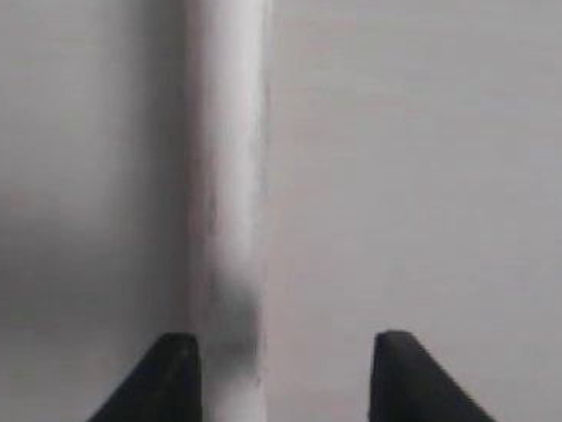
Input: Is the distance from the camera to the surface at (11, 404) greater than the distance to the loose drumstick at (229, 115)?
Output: Yes
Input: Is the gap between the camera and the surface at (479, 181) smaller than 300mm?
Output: Yes
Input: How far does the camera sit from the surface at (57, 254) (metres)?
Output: 0.154
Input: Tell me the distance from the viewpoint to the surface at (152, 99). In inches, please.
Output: 5.6
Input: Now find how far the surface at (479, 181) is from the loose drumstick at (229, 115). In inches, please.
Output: 2.0
